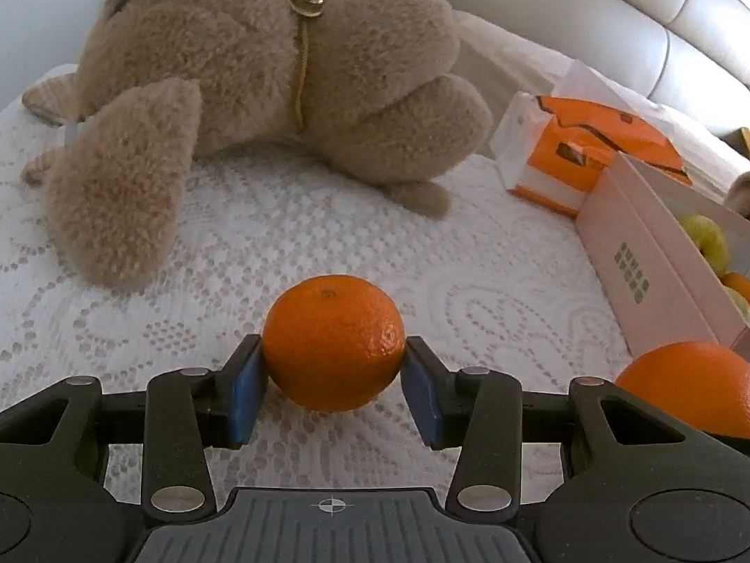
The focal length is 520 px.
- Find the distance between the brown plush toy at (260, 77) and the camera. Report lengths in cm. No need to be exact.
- 22 cm
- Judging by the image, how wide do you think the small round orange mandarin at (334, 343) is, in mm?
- 38 mm
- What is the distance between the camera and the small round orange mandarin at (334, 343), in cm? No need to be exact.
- 13 cm
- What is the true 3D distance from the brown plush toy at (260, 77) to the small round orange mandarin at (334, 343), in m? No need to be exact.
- 0.14 m
